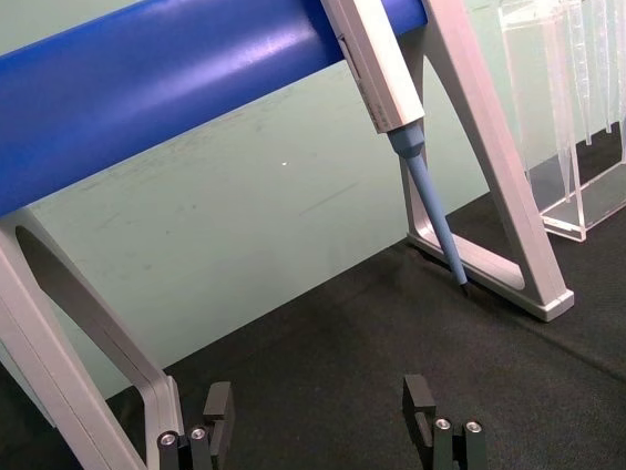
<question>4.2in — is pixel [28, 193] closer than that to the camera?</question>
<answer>no</answer>
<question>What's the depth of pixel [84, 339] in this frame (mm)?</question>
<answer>around 662mm</answer>
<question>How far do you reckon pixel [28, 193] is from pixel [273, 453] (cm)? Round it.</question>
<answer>around 21cm</answer>
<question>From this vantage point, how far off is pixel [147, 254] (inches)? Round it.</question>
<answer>around 26in</answer>
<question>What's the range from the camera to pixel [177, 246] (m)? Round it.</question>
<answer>around 0.67m</answer>
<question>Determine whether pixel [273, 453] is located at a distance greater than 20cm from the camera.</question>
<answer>yes</answer>
